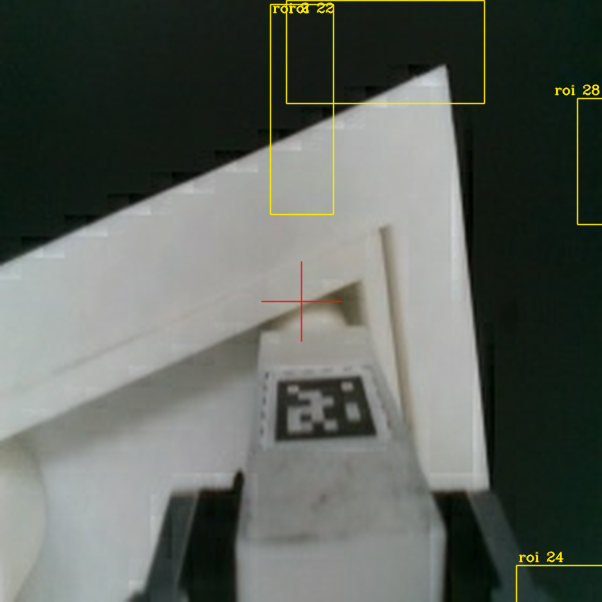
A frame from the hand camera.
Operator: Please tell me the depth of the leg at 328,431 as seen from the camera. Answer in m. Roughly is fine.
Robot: 0.07 m
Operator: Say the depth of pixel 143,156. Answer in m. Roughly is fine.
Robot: 0.14 m
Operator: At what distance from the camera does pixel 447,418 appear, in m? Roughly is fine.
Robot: 0.12 m
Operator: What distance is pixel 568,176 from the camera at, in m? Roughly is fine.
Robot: 0.15 m
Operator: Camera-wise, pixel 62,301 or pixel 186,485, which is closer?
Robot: pixel 62,301
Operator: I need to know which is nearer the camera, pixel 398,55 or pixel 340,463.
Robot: pixel 340,463
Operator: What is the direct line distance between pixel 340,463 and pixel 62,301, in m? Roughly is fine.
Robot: 0.09 m
